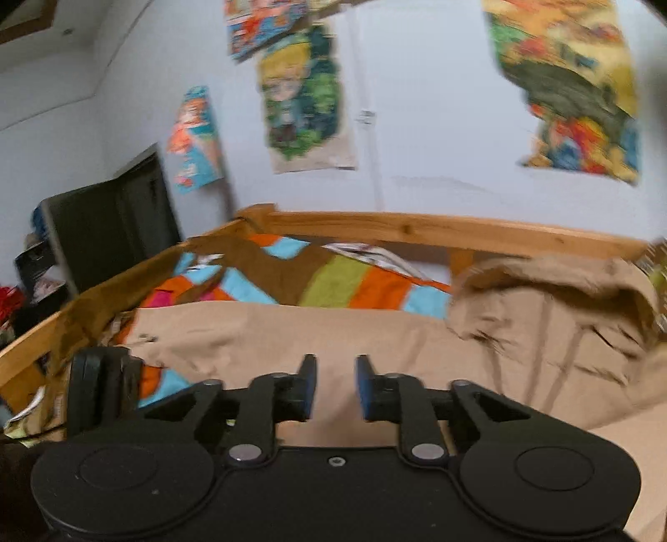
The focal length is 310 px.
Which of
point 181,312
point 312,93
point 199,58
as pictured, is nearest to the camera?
point 181,312

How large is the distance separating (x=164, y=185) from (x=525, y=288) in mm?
1483

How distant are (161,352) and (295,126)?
1.944ft

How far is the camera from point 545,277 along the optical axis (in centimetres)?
33.2

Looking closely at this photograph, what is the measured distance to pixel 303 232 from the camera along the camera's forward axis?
2.431ft

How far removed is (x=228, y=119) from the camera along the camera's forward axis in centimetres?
82.0

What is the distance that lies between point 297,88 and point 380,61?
22.9cm

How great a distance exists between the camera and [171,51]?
0.832 metres

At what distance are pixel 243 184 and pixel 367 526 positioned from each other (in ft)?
3.227

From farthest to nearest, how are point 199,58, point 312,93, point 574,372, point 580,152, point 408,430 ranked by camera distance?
point 199,58
point 312,93
point 580,152
point 574,372
point 408,430

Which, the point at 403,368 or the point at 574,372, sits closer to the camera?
the point at 574,372

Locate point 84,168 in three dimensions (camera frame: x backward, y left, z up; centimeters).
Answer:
(-154.0, 176.3, 83.7)

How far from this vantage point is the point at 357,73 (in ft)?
1.783

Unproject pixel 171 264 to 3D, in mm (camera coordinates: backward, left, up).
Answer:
(-655, 382, 54)

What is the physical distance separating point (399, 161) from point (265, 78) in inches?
17.17

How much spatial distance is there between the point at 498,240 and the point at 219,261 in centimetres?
54.6

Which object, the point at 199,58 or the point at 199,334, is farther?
the point at 199,58

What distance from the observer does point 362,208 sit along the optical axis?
2.307ft

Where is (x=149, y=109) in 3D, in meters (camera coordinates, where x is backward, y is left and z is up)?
(-1.080, 0.861, 0.828)

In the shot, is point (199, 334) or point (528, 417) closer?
point (528, 417)

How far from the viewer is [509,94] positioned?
1.314 ft

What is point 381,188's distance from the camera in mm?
653

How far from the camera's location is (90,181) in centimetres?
160.9
